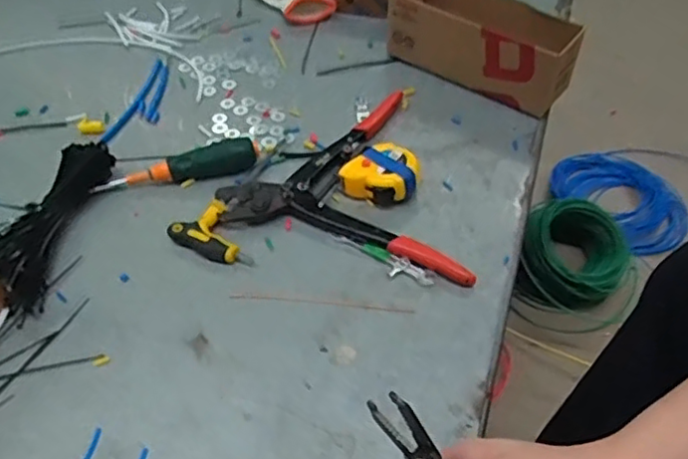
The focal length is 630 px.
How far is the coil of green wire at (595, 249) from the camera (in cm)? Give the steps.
Opposite edges: (520, 254), (631, 255)
True size parallel to the image plane ≈ 20.1 cm
Size in pixels = √((631 − 520)² + (255 − 254)²) = 111 px
Distance from the camera = focal length × true size ÷ size in pixels = 630 × 20.1 ÷ 111 = 114.1 cm
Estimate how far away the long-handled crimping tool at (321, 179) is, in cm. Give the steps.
Opposite edges: (201, 219), (476, 281)
True size parallel to the image plane ≈ 29.9 cm
Size in pixels = √((476 − 201)² + (281 − 219)²) = 282 px
Distance from the camera = focal length × true size ÷ size in pixels = 630 × 29.9 ÷ 282 = 66.8 cm
